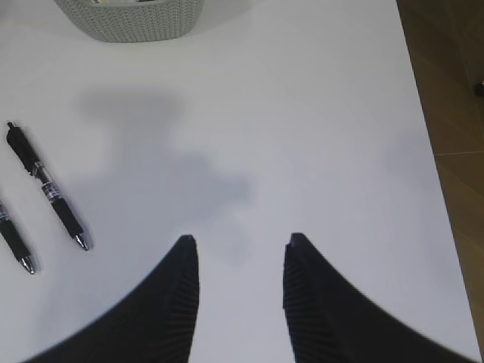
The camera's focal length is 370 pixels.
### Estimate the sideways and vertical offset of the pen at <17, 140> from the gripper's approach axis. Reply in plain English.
The alignment correction needed for the pen at <17, 140> in the gripper's frame is 0.206 m to the left and 0.050 m down.

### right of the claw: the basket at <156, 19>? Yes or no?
No

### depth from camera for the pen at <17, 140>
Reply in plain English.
As far as I can tell, the pen at <17, 140> is 0.354 m from the camera.

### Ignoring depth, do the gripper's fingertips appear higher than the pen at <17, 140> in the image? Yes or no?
No.

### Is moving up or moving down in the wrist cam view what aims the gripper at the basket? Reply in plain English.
The gripper, to aim squarely at the basket, must move in the image up.

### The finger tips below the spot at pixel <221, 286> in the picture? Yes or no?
No.

